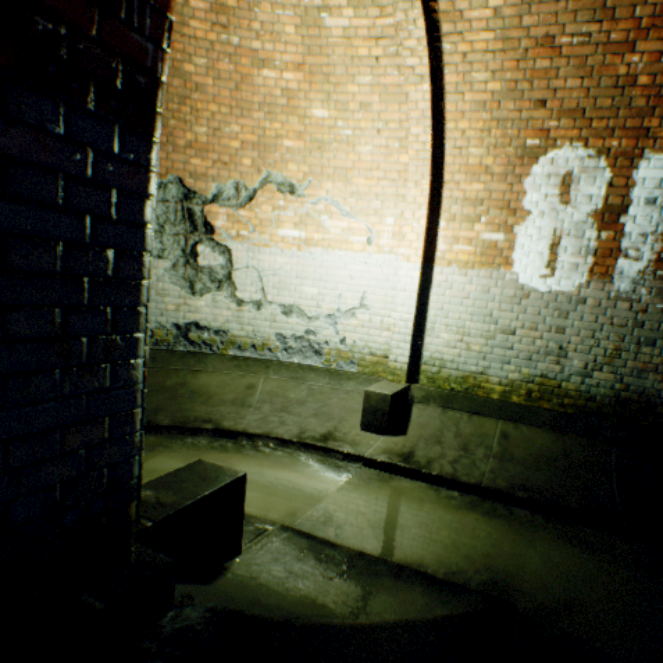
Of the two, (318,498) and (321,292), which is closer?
(318,498)

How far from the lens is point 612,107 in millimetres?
4435

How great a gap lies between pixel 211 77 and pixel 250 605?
5678 millimetres

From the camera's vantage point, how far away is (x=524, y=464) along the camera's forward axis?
460 centimetres

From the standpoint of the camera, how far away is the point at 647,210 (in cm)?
462

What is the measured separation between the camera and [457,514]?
3.77 metres

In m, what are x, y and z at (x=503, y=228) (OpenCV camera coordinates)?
(2.08, -1.21, 5.30)

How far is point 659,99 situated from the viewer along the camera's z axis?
423 centimetres

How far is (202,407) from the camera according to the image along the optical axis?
5703 millimetres

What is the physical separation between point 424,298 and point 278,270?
82.1 inches

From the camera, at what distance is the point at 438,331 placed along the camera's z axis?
226 inches

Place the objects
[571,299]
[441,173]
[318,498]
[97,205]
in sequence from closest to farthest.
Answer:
1. [97,205]
2. [318,498]
3. [571,299]
4. [441,173]

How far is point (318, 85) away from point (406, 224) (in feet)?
6.16

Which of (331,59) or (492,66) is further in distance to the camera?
(331,59)

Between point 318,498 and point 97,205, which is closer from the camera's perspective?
point 97,205

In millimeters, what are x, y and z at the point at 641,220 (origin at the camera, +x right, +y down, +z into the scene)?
(3361, -1188, 4650)

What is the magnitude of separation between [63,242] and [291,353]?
5.18 meters

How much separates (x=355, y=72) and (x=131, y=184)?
15.0 ft

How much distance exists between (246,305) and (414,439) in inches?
121

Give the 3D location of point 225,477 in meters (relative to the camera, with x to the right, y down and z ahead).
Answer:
(-0.60, 0.86, 2.58)

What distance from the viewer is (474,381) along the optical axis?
556cm

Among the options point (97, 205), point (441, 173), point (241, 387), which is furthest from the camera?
point (241, 387)

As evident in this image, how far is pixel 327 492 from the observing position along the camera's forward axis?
401 centimetres
